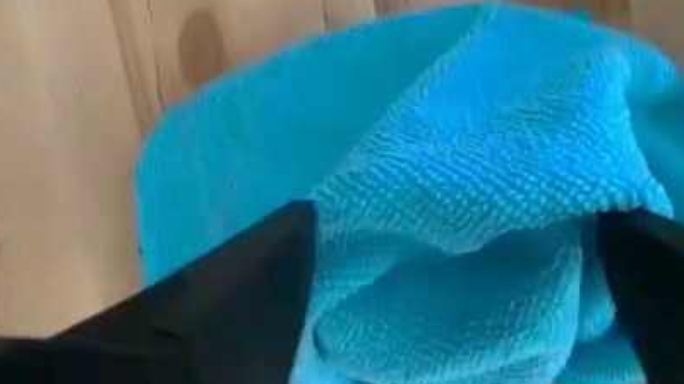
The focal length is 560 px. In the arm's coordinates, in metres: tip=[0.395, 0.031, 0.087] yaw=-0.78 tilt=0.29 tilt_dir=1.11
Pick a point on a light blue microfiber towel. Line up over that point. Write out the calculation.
Light blue microfiber towel: at (453, 204)
Spot straight below the gripper: (465, 222)
Error right in the picture ≈ -0.003 m
Error up in the picture ≈ 0.006 m
Picture right, in the arm's axes = (cos(yaw), sin(yaw)) = (cos(-0.78), sin(-0.78)) = (0.711, -0.703)
Picture up, in the arm's axes = (-sin(yaw), cos(yaw)) = (0.703, 0.711)
Move = error right × picture right + error up × picture up = -0.003 × (0.711, -0.703) + 0.006 × (0.703, 0.711) = (0.002, 0.006) m
Target = tip + move = (0.395, 0.031) + (0.002, 0.006) = (0.397, 0.037) m
Length of the move = √(0.002² + 0.006²) = 0.006 m
Lined up before the move (within 0.02 m)? 0.006 < 0.02, so yes
